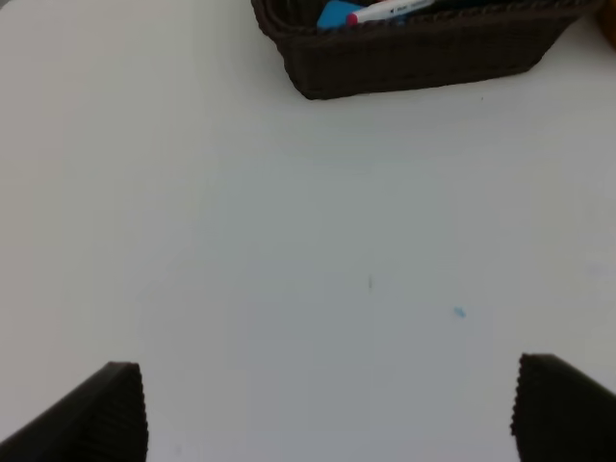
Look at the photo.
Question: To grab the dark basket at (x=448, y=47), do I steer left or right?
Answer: right

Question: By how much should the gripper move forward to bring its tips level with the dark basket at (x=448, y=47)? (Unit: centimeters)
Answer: 42.4

